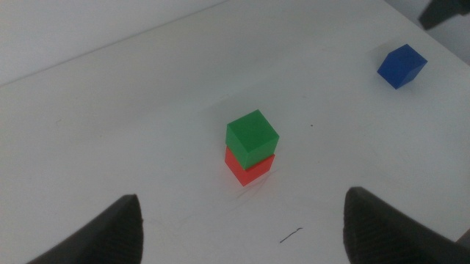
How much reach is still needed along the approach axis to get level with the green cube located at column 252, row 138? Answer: 284 millimetres
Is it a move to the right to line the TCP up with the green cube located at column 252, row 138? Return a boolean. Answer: true
